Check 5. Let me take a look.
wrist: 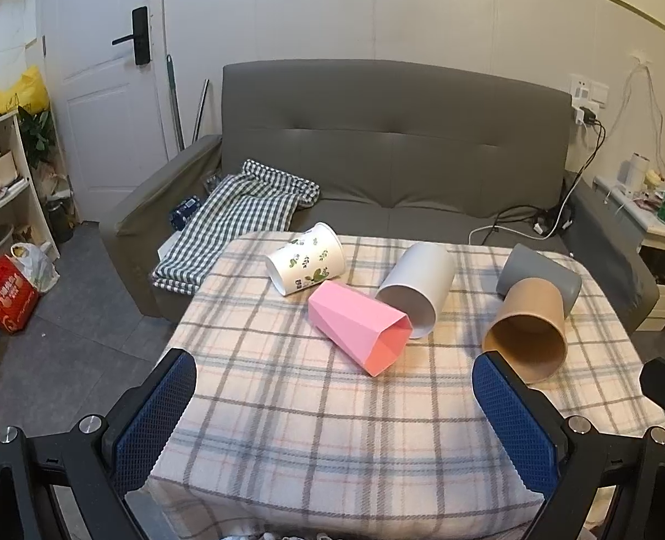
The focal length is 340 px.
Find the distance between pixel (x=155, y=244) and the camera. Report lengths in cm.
It's about 85.1 cm away.
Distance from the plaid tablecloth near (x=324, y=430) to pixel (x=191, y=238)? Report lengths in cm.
About 68.3 cm, straight-line.
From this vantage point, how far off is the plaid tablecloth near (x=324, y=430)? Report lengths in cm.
Its depth is about 27.3 cm.
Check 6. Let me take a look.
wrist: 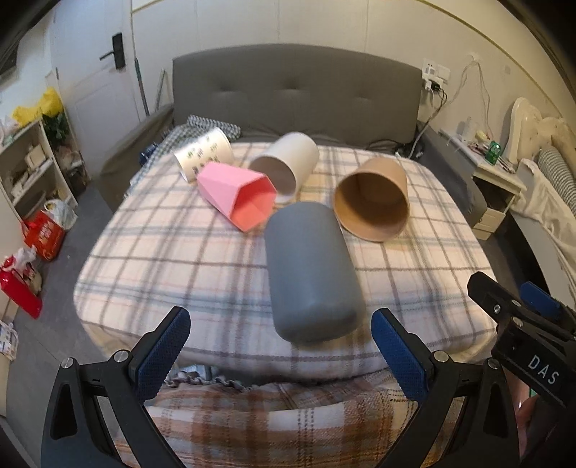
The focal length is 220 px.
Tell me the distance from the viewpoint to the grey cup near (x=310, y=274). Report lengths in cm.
Its depth is about 14.7 cm.
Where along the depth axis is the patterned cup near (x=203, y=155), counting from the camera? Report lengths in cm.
Around 30.0 cm.
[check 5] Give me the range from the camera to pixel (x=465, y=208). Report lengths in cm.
I'd estimate 100.6 cm.
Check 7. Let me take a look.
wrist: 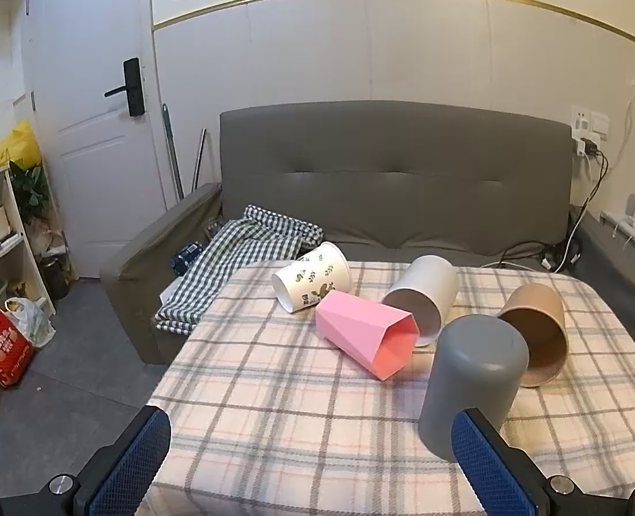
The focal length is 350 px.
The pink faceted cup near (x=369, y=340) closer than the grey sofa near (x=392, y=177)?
yes
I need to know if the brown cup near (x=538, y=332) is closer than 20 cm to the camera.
no
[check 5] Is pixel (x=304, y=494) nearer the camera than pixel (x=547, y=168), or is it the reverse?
Pixel (x=304, y=494), by the look of it.
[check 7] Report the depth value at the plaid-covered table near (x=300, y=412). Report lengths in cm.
Around 29.0 cm.
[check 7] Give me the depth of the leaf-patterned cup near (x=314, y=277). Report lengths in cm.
That's 41.7 cm.
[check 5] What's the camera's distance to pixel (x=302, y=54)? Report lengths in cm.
96.1 cm, roughly.
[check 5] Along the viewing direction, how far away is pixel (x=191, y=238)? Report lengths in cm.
That's 81.4 cm.
